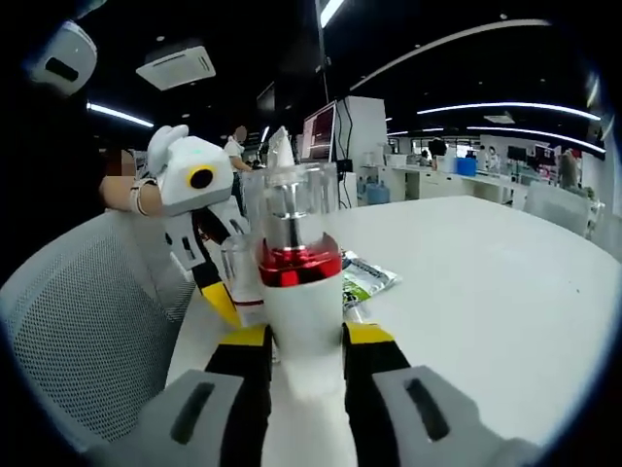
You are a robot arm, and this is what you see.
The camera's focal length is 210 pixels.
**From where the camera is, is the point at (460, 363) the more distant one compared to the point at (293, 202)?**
yes

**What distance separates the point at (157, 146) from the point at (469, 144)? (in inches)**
242.9

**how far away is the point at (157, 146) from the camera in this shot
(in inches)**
5.9

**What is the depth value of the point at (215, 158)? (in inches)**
6.4

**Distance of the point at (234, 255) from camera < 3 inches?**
no

